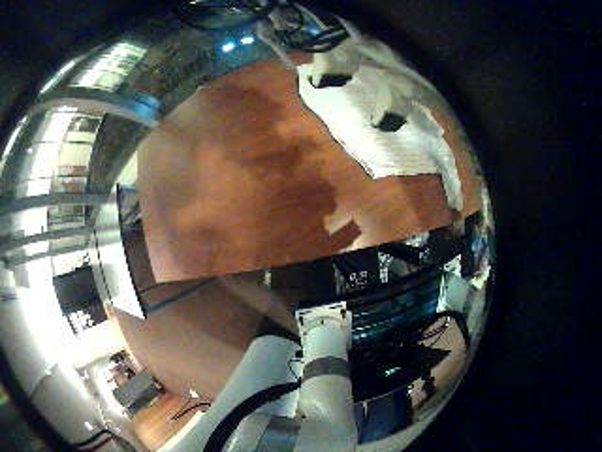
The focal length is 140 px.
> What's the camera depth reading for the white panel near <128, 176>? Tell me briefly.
The distance from the camera to the white panel near <128, 176> is 26.8 inches.
